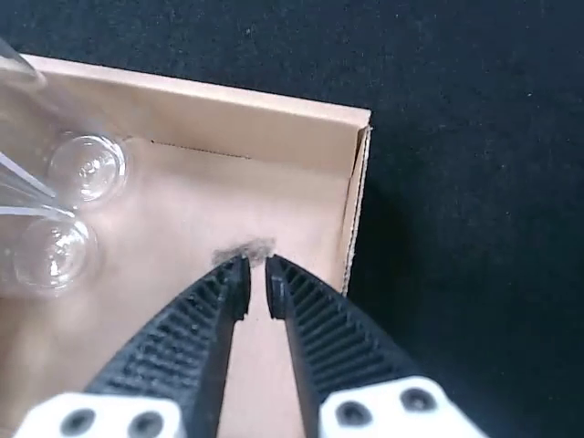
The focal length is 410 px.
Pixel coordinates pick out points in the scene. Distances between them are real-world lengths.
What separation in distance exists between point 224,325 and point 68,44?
193 millimetres

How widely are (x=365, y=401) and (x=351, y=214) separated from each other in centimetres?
7.4

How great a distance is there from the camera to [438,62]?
19.4 cm

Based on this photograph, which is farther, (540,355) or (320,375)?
(540,355)

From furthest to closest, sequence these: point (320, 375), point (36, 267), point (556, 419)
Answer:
point (36, 267)
point (556, 419)
point (320, 375)

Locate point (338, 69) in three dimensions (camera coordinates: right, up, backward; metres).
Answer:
(0.025, 0.069, -0.199)

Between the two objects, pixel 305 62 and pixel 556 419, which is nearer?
pixel 556 419

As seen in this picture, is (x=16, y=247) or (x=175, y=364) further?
(x=16, y=247)

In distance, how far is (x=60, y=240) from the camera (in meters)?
0.192

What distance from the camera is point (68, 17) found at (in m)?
0.225

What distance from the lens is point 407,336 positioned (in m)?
0.168

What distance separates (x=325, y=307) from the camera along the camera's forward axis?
0.351 feet

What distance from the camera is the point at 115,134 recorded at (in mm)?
194

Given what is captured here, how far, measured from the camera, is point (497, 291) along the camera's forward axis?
0.168 m

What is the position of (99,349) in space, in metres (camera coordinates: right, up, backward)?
(-0.081, -0.058, -0.179)

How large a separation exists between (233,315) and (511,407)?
0.391 ft

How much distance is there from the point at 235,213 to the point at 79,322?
0.274 feet

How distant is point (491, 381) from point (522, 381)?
0.038ft

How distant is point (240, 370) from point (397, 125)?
0.127m

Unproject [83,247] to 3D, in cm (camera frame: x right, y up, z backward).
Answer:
(-9.3, -1.5, -19.0)

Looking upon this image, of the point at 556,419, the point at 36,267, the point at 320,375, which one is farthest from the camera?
the point at 36,267

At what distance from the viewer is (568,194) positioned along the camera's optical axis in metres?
0.174

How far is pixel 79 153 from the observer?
197 mm
